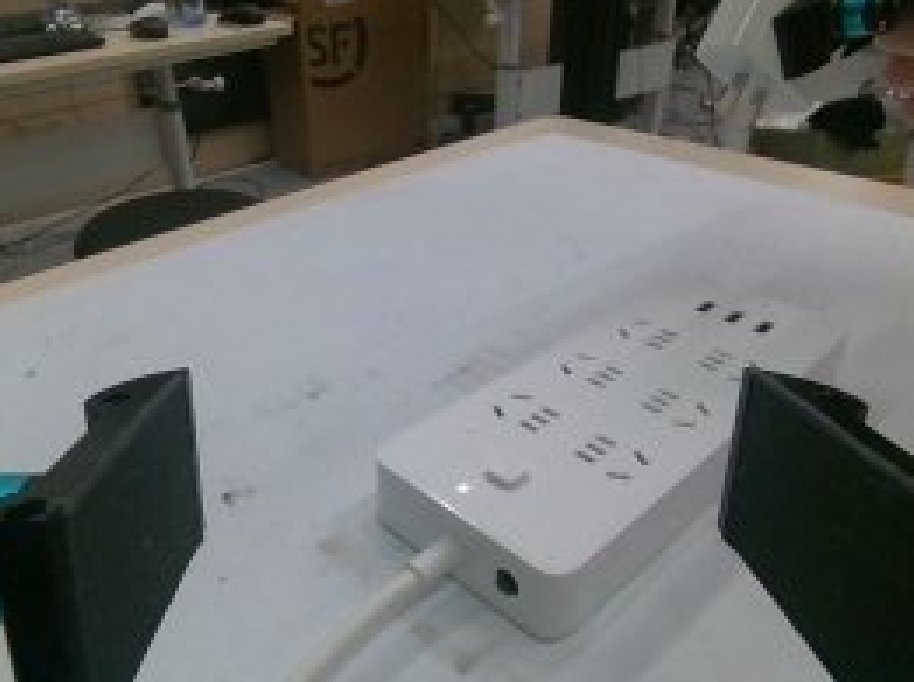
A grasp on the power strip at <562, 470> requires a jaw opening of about 9.0 cm.
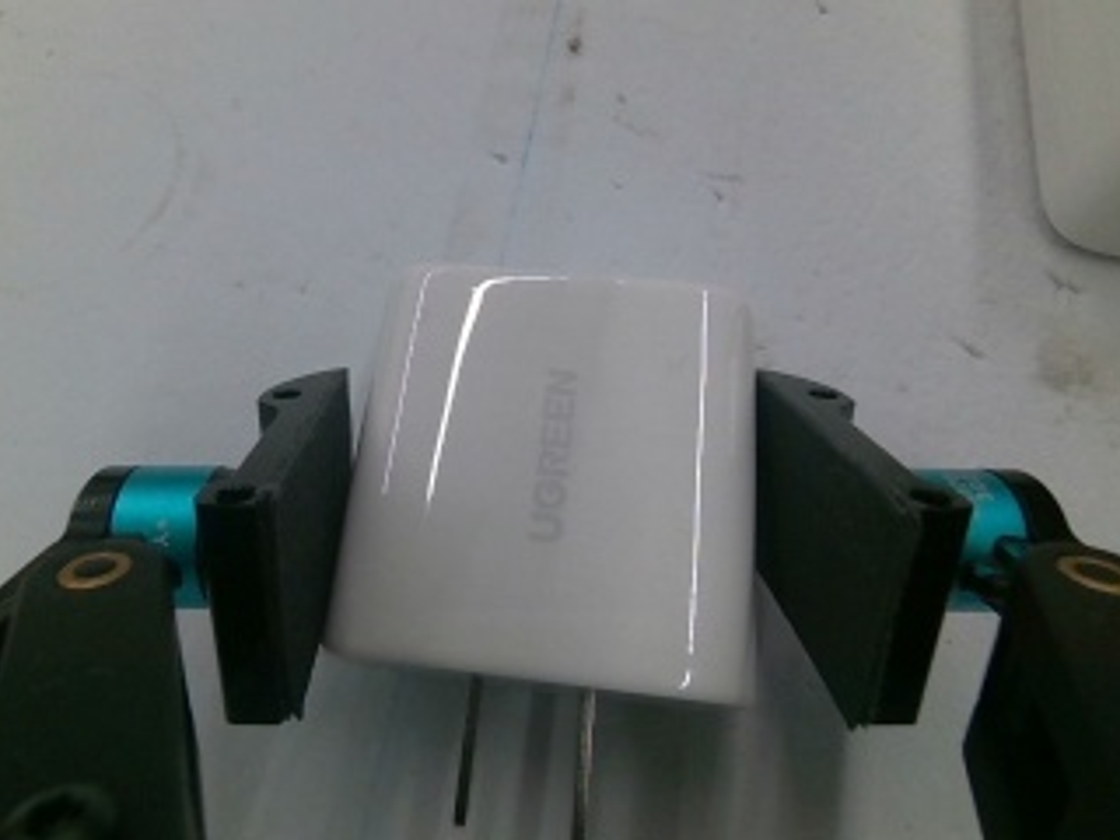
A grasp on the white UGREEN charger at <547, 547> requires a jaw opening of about 4.1 cm.
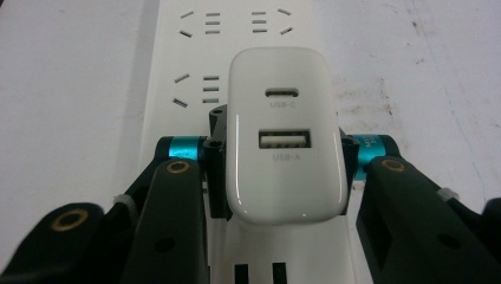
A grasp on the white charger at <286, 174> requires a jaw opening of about 3.3 cm.
